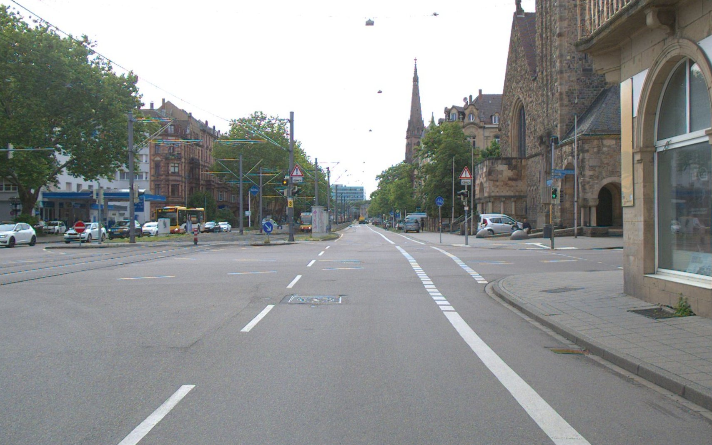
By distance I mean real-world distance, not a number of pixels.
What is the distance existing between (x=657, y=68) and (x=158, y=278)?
40.6 ft

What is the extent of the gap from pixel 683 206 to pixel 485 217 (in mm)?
43175

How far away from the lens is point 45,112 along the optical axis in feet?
195

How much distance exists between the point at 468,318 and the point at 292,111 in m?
31.4

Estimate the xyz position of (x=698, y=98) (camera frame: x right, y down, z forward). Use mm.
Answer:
(5296, -1823, 10250)

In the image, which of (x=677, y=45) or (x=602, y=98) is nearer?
(x=677, y=45)

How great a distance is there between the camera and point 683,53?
1014cm

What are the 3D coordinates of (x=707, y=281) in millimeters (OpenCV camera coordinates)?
(5203, 838, 9848)

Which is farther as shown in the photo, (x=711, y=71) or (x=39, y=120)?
(x=39, y=120)

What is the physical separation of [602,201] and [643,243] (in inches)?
1713

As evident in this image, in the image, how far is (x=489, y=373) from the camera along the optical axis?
7.08 metres

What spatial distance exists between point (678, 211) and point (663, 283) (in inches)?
65.6

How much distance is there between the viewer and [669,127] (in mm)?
11536

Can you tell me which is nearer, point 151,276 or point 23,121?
point 151,276

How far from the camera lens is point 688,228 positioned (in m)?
11.8

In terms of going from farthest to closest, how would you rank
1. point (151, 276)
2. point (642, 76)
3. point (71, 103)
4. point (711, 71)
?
point (71, 103), point (151, 276), point (642, 76), point (711, 71)

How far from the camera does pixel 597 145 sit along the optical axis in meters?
46.6

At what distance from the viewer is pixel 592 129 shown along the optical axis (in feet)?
154

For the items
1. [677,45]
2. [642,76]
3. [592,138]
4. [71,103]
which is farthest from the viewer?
[71,103]

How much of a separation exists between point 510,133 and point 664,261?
59.3m

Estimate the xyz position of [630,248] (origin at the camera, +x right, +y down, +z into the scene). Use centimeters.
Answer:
(509, 46, 1234)

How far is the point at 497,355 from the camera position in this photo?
802 centimetres

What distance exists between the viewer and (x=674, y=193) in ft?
38.1
